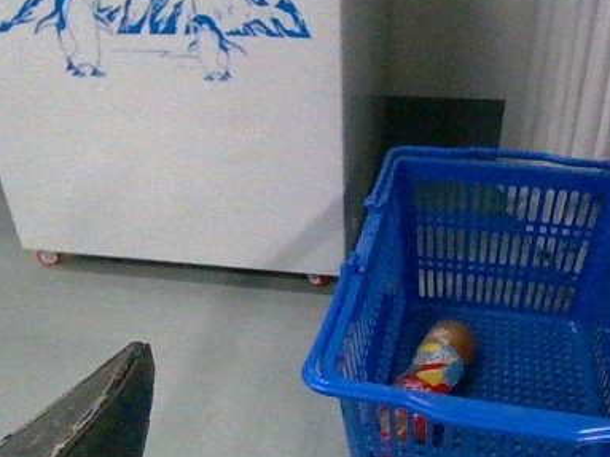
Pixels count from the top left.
Can you tell how far pixel (400,376) is from the camera? Tell me briefly. Somewhere near 75.3 centimeters.
Can you tell how far the drink seen at (435,363) is from the camera? Tell me briefly. Somewhere near 75.2 centimeters.
Can you tell how far pixel (172,341) is from the camera? Tell me briefly. Somewhere near 88.6 centimeters.
Can you tell how far pixel (389,406) is from the camera? Tell me briefly. Somewhere near 50.6 centimeters.
